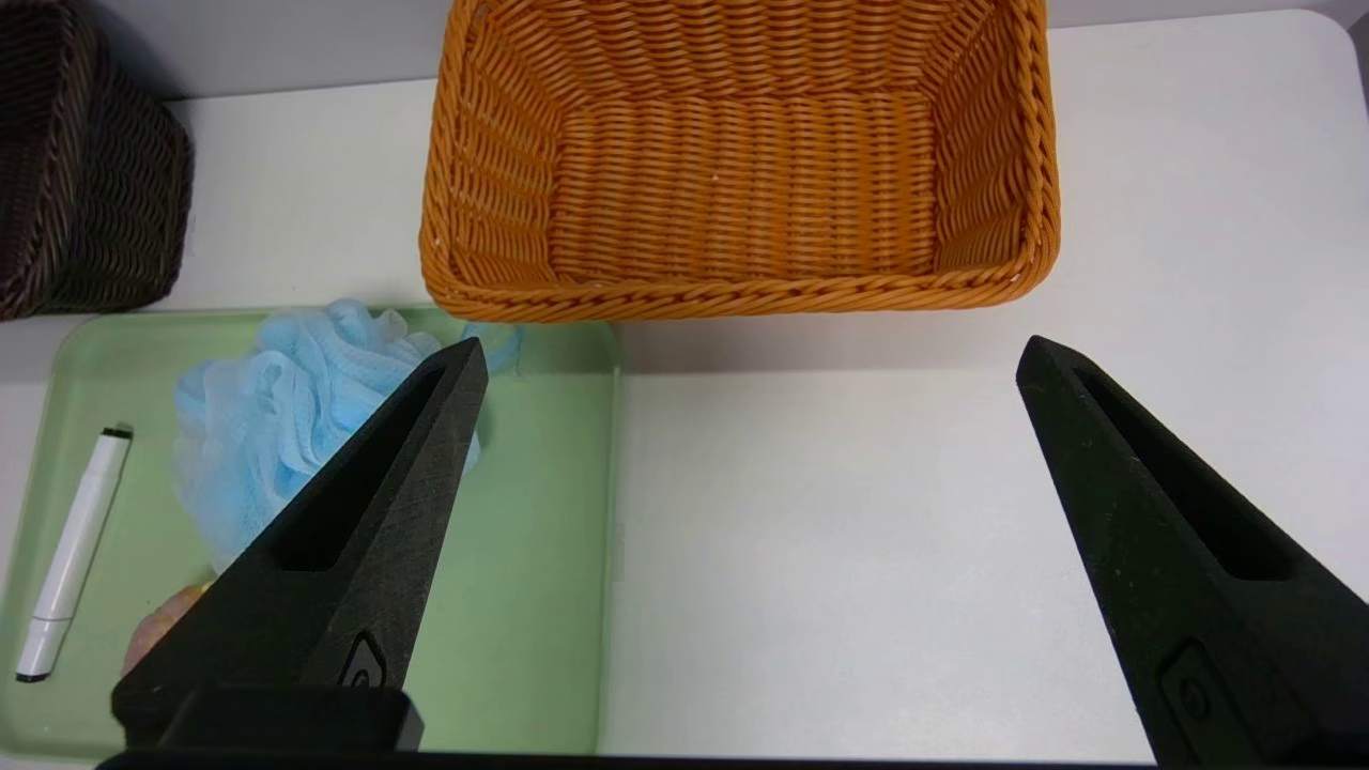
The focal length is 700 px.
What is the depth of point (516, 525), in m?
0.393
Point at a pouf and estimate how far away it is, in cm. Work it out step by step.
Pixel: (289, 405)
Endpoints: (180, 496), (364, 306)
Span in the image = √((364 - 180)² + (496 - 306)²) = 264 px
Actual span ≈ 12.4 cm
Depth = focal length × actual span / span in the image = 700 × 12.4 / 264 = 32.9 cm
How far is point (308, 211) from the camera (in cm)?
46.4
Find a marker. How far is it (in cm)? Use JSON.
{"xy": [70, 544], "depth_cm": 41.6}
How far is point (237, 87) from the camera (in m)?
0.485
